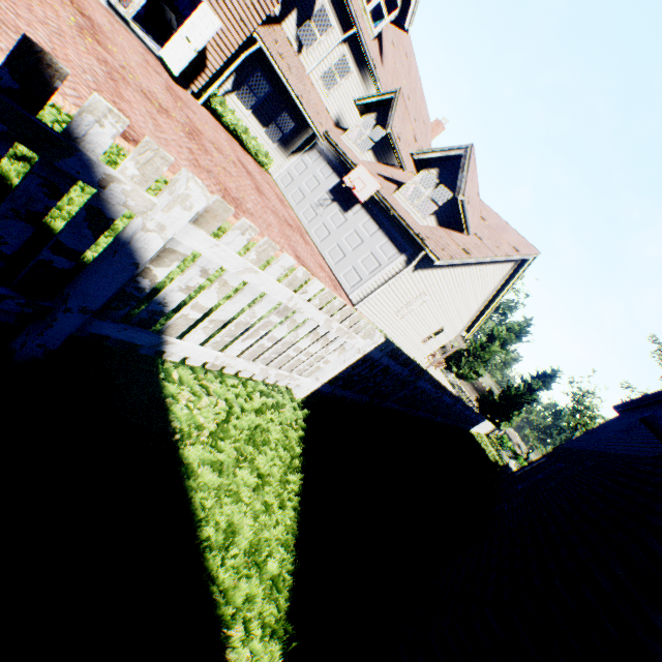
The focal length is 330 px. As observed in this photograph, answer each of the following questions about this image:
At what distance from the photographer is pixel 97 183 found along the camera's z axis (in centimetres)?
137

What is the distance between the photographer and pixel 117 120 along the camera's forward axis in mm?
1267

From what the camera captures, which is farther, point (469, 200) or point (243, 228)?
point (469, 200)

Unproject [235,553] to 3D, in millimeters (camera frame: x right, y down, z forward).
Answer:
(-598, 1394, 2070)

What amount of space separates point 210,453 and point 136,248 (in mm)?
1538

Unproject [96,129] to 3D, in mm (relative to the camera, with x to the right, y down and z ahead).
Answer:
(-892, -766, 1261)

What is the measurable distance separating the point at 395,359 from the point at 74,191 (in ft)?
14.0

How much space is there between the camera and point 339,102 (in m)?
16.5

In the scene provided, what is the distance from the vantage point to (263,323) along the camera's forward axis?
270 centimetres

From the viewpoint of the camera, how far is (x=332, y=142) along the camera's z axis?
15602mm

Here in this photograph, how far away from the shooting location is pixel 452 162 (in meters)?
13.1

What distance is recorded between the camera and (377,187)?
13.6 metres

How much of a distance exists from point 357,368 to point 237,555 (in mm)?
2693

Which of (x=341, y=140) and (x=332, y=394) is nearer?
(x=332, y=394)

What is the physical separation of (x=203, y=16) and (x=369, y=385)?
13.5 m

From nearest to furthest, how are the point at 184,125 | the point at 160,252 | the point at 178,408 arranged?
the point at 160,252, the point at 178,408, the point at 184,125

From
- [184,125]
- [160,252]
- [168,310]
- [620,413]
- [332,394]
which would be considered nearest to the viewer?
[160,252]

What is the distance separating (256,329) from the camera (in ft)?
8.93

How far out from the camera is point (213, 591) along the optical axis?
6.14ft

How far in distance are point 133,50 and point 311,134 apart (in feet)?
29.9

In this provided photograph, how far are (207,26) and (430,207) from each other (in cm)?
1423

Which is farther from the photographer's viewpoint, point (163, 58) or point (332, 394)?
point (163, 58)

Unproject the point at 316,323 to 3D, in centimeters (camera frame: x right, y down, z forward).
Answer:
(-14, -7, 306)
